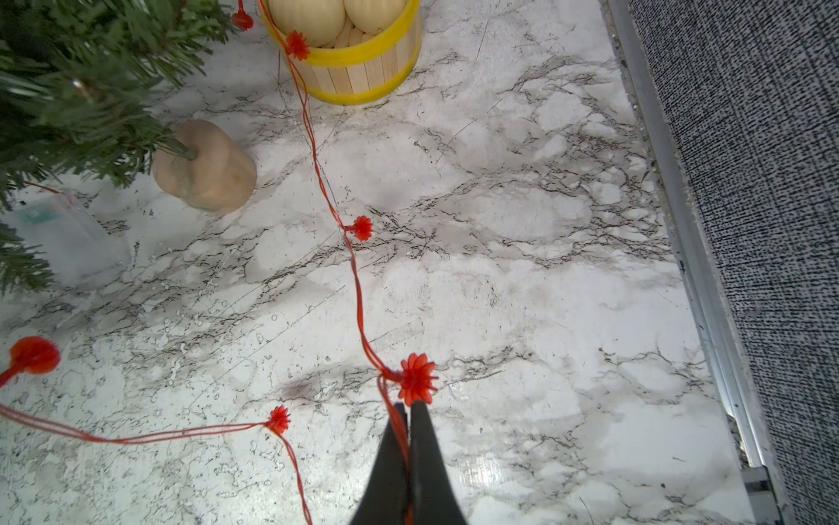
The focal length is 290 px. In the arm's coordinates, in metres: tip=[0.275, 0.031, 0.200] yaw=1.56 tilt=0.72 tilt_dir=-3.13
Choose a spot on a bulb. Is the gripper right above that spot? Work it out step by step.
Bulb: pixel (418, 376)
Where the gripper would land: (414, 366)
Offset right in the image ≈ 0.002 m
Offset up in the image ≈ 0.014 m (measured in the arm's xy plane; from this camera angle, the point appears below the landing spot)
Image right, in the arm's axes = (cos(yaw), sin(yaw)) = (cos(1.56), sin(1.56)) = (0.011, 1.000)
Image up, in the arm's axes = (-sin(yaw), cos(yaw)) = (-1.000, 0.011)
Move = offset right × image right + offset up × image up = 0.002 × (0.011, 1.000) + 0.014 × (-1.000, 0.011) = (-0.014, 0.002) m
Target = tip + move = (0.275, 0.031) + (-0.014, 0.002) = (0.261, 0.033) m
Distance to move = √((-0.014)² + 0.002²) = 0.014 m
Lined up (within 0.02 m)? 0.014 < 0.02, so yes
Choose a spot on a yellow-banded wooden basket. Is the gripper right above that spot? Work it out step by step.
Yellow-banded wooden basket: pixel (358, 68)
Where the gripper would land: (414, 366)
Offset right in the image ≈ -0.056 m
Offset up in the image ≈ 0.260 m
Image right, in the arm's axes = (cos(yaw), sin(yaw)) = (cos(1.56), sin(1.56)) = (0.011, 1.000)
Image up, in the arm's axes = (-sin(yaw), cos(yaw)) = (-1.000, 0.011)
Move = offset right × image right + offset up × image up = -0.056 × (0.011, 1.000) + 0.260 × (-1.000, 0.011) = (-0.261, -0.053) m
Target = tip + move = (0.275, 0.031) + (-0.261, -0.053) = (0.014, -0.022) m
Distance to move = √((-0.261)² + (-0.053)²) = 0.266 m
Lined up (within 0.02 m)? 0.266 ≥ 0.02, so no
